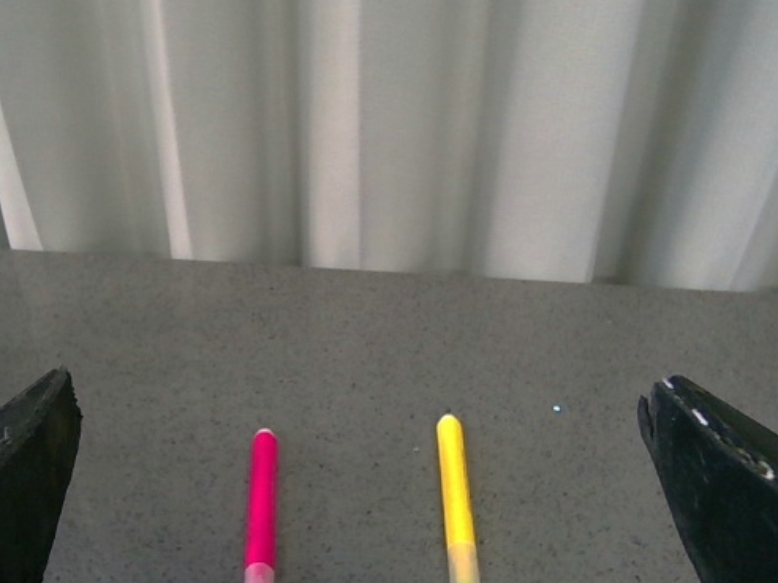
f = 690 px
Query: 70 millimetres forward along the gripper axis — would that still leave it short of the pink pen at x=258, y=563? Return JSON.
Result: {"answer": true}
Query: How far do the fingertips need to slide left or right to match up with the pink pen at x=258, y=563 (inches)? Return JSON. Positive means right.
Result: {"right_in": -1.1}
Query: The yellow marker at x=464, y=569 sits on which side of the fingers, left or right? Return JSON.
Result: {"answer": "right"}
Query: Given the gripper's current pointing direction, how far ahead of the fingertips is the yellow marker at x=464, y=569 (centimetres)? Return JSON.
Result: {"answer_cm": 15.0}
